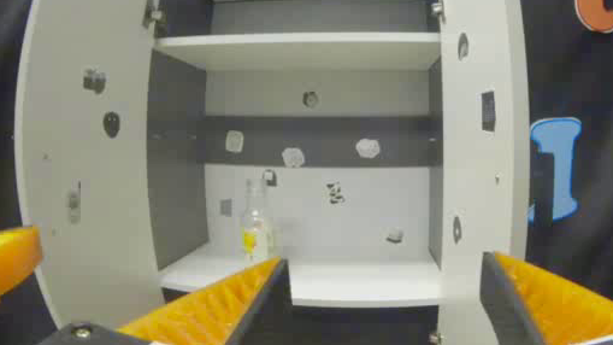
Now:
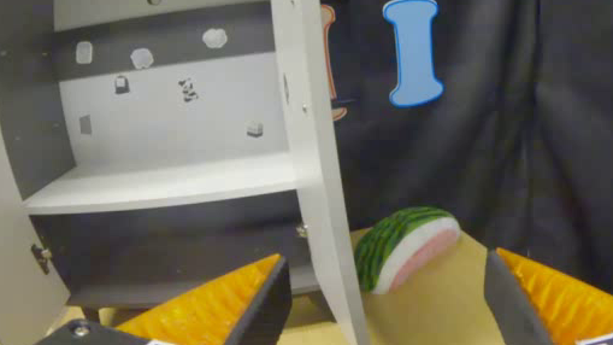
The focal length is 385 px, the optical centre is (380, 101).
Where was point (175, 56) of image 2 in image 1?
[325, 159]
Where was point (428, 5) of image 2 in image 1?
[572, 125]
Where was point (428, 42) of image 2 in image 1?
[569, 162]
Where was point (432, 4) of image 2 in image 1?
[577, 123]
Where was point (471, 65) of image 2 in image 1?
[606, 183]
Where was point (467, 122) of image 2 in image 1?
[595, 238]
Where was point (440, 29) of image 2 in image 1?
[582, 149]
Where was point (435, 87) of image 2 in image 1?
[570, 205]
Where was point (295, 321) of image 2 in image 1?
out of view
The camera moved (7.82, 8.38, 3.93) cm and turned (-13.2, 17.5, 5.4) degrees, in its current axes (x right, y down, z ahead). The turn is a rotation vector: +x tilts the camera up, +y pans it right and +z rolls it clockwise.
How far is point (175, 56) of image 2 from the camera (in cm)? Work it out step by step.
Same point in image 1: (325, 159)
Lens distortion: too large to triangulate
Estimated depth: about 72.2 cm
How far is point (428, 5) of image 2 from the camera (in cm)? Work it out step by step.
Same point in image 1: (572, 125)
Lens distortion: too large to triangulate
Estimated depth: about 101.4 cm
